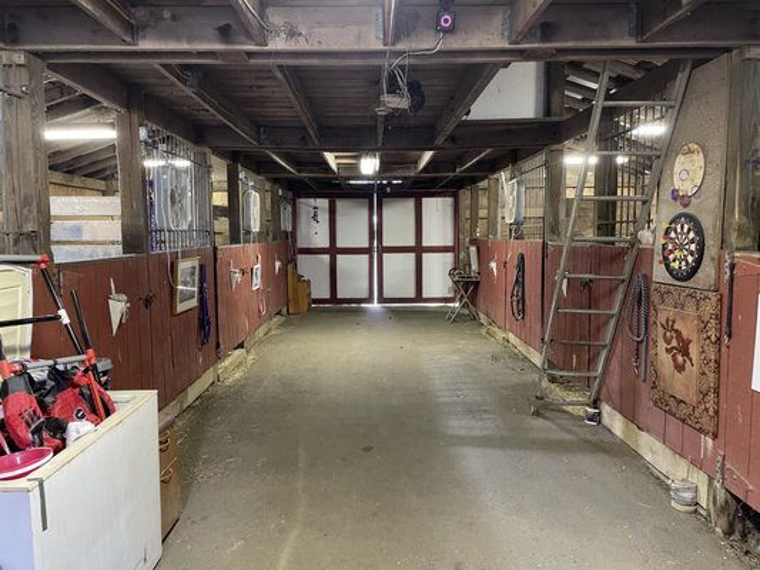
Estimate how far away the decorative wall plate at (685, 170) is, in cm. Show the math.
Edge pixels: (694, 142), (682, 206)
Physical span ≈ 36.8 cm
Span in pixels = √((694 - 682)² + (206 - 142)²) = 65 px
Focal length ≈ 510 px
Distance = focal length · physical span / span in pixels = 510 · 36.8 / 65 = 288.7 cm
